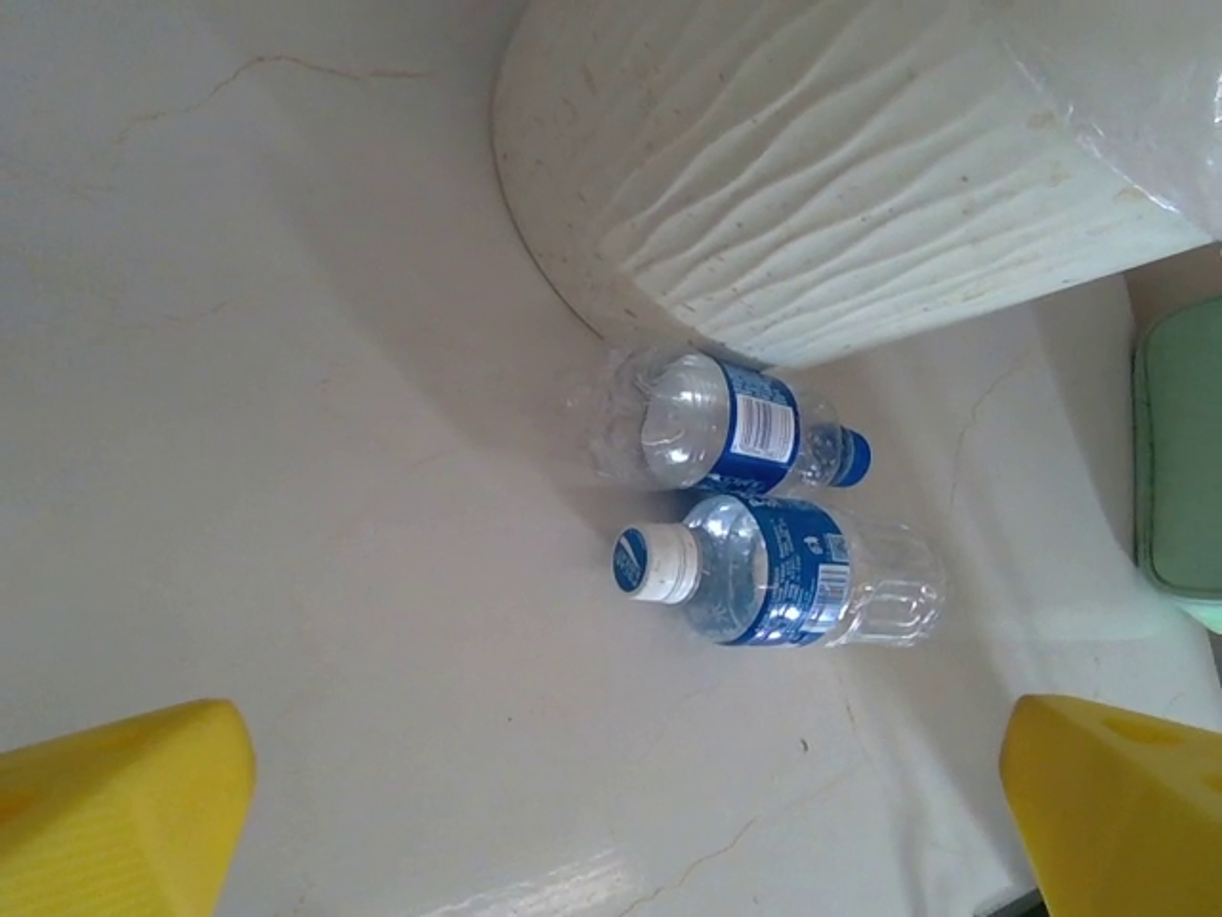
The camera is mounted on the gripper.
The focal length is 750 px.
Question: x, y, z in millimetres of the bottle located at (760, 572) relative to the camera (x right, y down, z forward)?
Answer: 57, 44, 287

